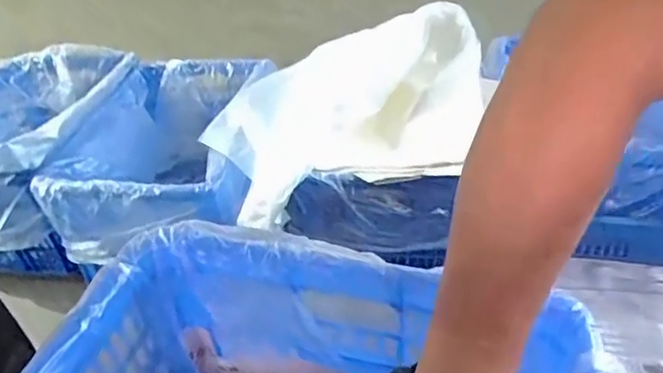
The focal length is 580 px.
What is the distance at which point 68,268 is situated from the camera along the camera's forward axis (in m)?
1.17

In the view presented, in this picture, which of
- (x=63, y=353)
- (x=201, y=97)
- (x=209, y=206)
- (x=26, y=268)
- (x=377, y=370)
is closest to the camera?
(x=63, y=353)

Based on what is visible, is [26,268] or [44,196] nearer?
[44,196]

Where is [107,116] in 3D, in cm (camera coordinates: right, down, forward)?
(-47.2, -14.8, 122.4)

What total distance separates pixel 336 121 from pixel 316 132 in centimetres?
5.3

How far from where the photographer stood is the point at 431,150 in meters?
1.04

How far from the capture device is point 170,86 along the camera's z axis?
52.66 inches

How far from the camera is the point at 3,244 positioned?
1060 millimetres

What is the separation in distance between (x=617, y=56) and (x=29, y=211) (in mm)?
1047

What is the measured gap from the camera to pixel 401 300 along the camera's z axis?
1.382 ft

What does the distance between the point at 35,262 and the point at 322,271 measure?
0.96 m

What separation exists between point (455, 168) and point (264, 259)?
1.855ft

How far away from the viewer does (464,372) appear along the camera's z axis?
0.36 metres

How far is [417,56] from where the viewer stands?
1034 millimetres

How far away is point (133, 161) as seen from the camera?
1.26m

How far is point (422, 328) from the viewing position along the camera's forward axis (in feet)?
1.43

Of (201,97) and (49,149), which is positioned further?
(201,97)

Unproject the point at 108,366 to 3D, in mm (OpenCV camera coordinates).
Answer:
(-164, 132, 426)

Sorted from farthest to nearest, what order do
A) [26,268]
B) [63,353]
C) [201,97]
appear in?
[201,97] → [26,268] → [63,353]

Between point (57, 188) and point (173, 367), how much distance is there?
57.4 centimetres

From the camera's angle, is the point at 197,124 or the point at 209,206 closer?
the point at 209,206

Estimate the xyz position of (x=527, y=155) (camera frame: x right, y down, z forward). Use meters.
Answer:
(0.102, -0.016, 0.304)

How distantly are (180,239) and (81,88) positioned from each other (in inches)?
45.53
